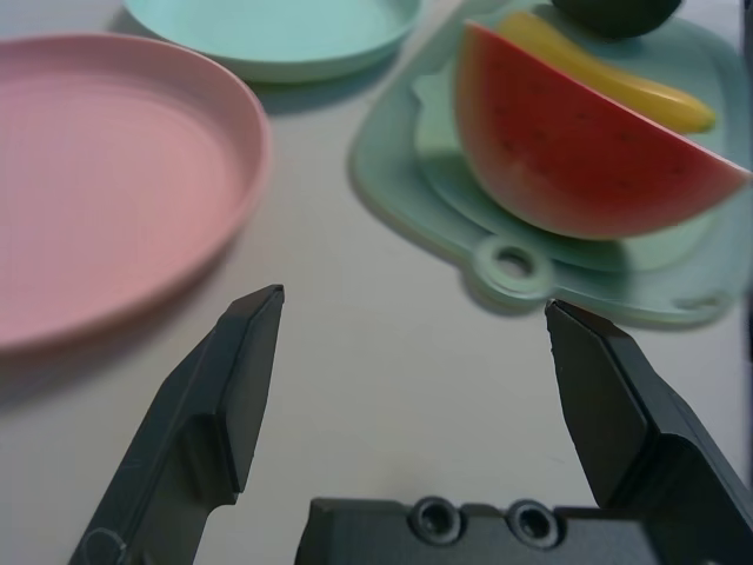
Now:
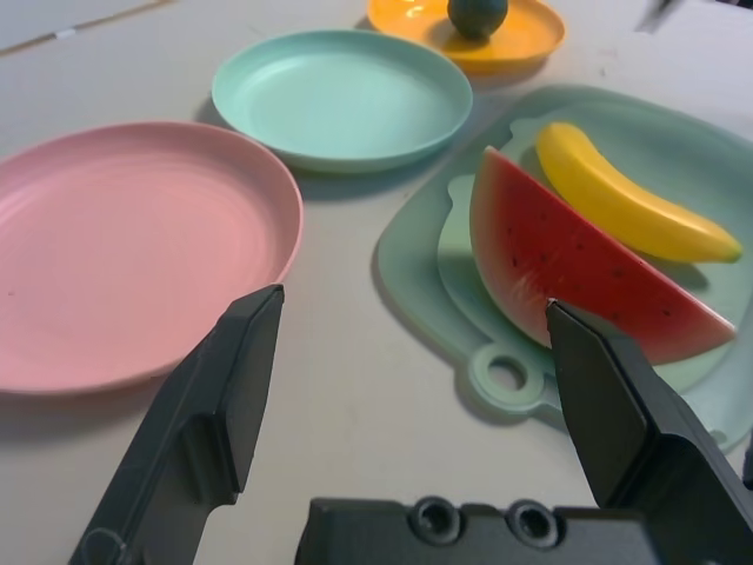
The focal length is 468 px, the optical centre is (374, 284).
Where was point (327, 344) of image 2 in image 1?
[320, 260]
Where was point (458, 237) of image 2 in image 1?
[437, 136]
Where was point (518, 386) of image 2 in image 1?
[526, 273]
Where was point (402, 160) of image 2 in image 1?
[363, 61]
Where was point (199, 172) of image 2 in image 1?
[132, 94]
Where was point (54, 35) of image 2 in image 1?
out of view
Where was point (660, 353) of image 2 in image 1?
[671, 213]
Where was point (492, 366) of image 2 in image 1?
[497, 259]
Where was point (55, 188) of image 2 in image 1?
out of view
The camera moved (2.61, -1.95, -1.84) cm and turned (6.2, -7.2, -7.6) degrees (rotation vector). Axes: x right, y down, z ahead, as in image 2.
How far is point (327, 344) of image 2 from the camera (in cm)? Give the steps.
In image 1: (320, 260)
Lens distortion: small
With the camera's turn undone = (320, 260) rotated by (-6.2, 7.2, 7.6) degrees = (379, 308)
Disparity in x = 379 - 327 = 52 px
Pixels from centre = 379 - 374 = 5 px
Depth = (focal length * move right - pixels from centre * move ahead) / disparity = (468 * 2.61 - 5 * (-1.84)) / 52 = (1221.48 - (-9.2)) / 52 = 1230.68 / 52 = 23.7 cm
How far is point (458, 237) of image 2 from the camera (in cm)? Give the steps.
In image 1: (437, 136)
Lens distortion: small
With the camera's turn undone = (437, 136) rotated by (-6.2, 7.2, 7.6) degrees = (511, 200)
Disparity in x = 511 - 458 = 53 px
Pixels from centre = 511 - 374 = 137 px
Depth = (focal length * move right - pixels from centre * move ahead) / disparity = (468 * 2.61 - 137 * (-1.84)) / 53 = (1221.48 - (-252.08)) / 53 = 1473.56 / 53 = 27.8 cm
